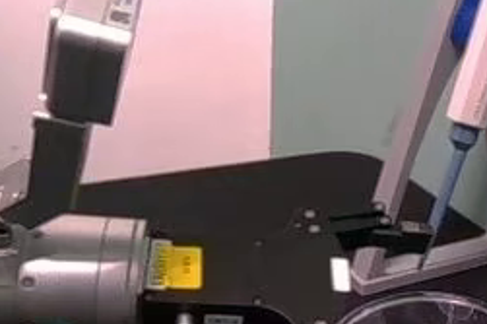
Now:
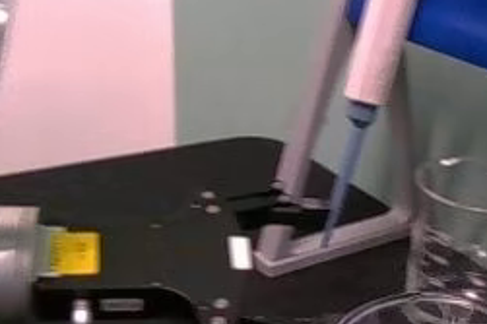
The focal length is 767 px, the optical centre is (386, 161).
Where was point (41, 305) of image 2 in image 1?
[146, 317]
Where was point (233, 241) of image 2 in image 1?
[335, 263]
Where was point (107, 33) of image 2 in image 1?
[210, 46]
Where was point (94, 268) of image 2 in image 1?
[197, 283]
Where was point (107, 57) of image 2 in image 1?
[209, 69]
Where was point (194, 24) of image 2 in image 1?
[294, 39]
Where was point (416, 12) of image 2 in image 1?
out of view
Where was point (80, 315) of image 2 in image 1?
out of view
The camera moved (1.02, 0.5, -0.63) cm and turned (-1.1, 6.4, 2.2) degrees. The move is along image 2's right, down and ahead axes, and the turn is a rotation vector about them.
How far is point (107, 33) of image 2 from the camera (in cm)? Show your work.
Match in image 1: (210, 46)
Lens distortion: small
Corrected for the turn = (210, 46) rotated by (1.1, -6.4, -2.2) degrees = (112, 36)
Disparity in x = 112 - 107 = 5 px, too small to triangulate
Estimated depth ~ 101.4 cm
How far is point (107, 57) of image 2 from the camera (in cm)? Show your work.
Match in image 1: (209, 69)
Lens distortion: small
Corrected for the turn = (209, 69) rotated by (1.1, -6.4, -2.2) degrees = (112, 59)
Disparity in x = 112 - 107 = 5 px, too small to triangulate
Estimated depth ~ 102.6 cm
